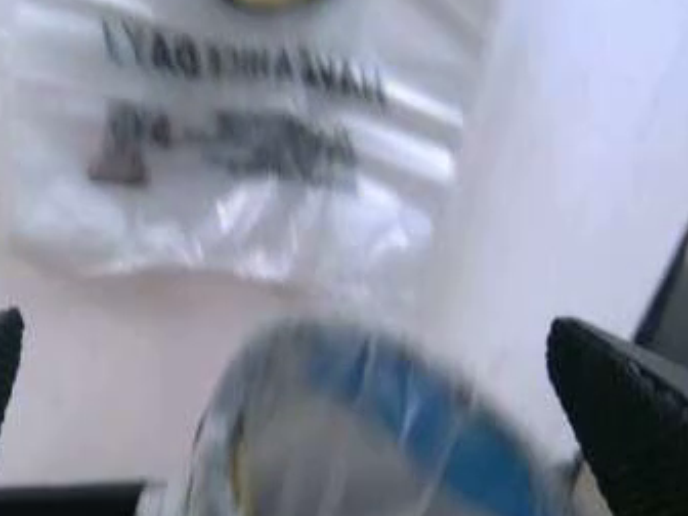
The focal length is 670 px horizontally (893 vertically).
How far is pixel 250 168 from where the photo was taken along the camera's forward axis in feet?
1.548

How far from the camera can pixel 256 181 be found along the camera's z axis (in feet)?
1.565

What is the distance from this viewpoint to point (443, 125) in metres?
0.477

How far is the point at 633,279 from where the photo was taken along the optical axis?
0.744 m

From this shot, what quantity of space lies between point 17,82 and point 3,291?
0.434ft

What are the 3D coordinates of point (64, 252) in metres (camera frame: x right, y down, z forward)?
(-0.180, -0.003, 0.407)

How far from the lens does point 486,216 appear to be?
0.615 meters

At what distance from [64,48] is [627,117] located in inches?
19.05

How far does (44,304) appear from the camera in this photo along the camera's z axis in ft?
1.503

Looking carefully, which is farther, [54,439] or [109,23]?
[54,439]

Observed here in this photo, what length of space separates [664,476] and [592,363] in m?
0.021

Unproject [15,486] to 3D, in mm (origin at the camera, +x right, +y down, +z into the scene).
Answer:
(-276, 144, 514)

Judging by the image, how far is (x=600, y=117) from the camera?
2.050 feet

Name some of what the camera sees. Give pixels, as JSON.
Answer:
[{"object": "bag", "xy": [367, 510]}]

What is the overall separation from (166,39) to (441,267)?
30.9 cm

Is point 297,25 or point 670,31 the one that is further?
point 670,31

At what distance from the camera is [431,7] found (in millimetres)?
452

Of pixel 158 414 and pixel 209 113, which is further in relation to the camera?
pixel 158 414
